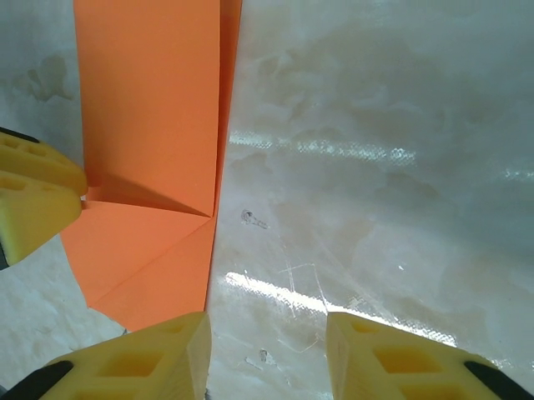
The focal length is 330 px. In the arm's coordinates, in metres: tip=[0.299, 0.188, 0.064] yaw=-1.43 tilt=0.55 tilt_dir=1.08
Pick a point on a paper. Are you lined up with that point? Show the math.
Paper: pixel (151, 108)
Going straight down, the gripper lands at: (325, 269)
Offset right in the image ≈ -0.094 m
Offset up in the image ≈ 0.074 m
Image right, in the arm's axes = (cos(yaw), sin(yaw)) = (cos(-1.43), sin(-1.43)) = (0.140, -0.990)
Image up, in the arm's axes = (-sin(yaw), cos(yaw)) = (0.990, 0.140)
Move = offset right * image right + offset up * image up = -0.094 * (0.140, -0.990) + 0.074 * (0.990, 0.140) = (0.060, 0.103) m
Goal = tip + move = (0.299, 0.188) + (0.060, 0.103) = (0.359, 0.291) m
Length of the move = sqrt(0.060^2 + 0.103^2) = 0.119 m
Lined up (within 0.02 m)? 0.119 >= 0.02, so no
